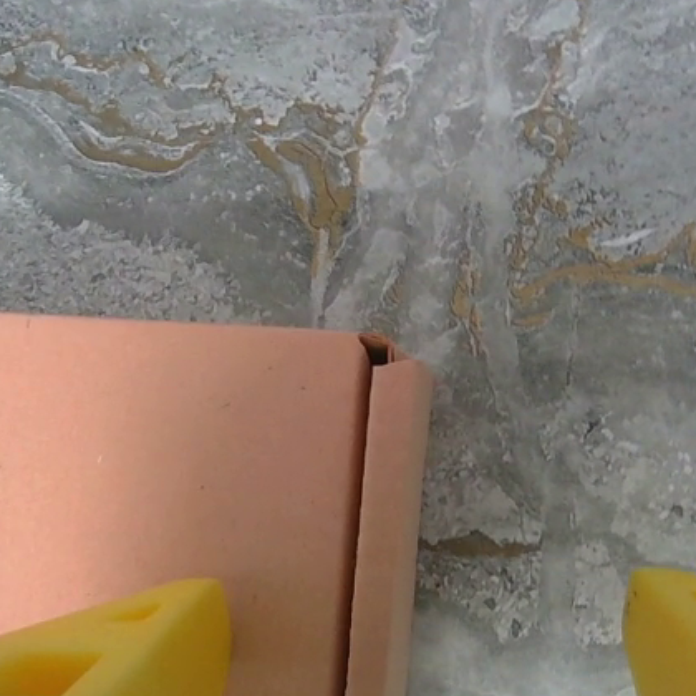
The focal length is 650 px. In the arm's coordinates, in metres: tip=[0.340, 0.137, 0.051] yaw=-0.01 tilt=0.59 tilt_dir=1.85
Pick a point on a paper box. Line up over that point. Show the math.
Paper box: at (118, 476)
Going straight down, the gripper lands at: (459, 558)
Gap right in the picture: about -0.044 m
Gap up in the picture: about 0.019 m
Picture right, in the arm's axes = (cos(yaw), sin(yaw)) = (cos(-0.01), sin(-0.01)) = (1.000, -0.010)
Picture up, in the arm's axes = (-sin(yaw), cos(yaw)) = (0.010, 1.000)
Move = gap right * picture right + gap up * picture up = -0.044 * (1.000, -0.010) + 0.019 * (0.010, 1.000) = (-0.044, 0.019) m
New position = tip + move = (0.340, 0.137) + (-0.044, 0.019) = (0.296, 0.156) m
Distance to move = sqrt((-0.044)^2 + 0.019^2) = 0.048 m
Lined up before moving (within 0.02 m)? 0.048 >= 0.02, so no
